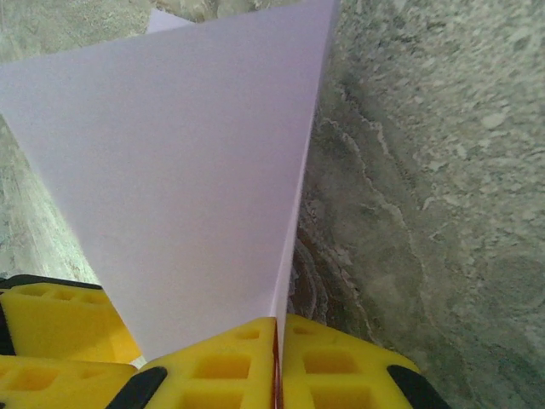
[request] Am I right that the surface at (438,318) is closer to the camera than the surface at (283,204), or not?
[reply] yes
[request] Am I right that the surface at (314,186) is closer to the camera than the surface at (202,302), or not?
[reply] yes
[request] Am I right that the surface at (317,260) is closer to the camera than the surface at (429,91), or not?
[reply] no
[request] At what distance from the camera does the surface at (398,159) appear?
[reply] 7.8 cm
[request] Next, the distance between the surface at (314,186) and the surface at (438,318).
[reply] 4.6 cm
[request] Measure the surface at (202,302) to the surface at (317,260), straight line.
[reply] 4.7 cm
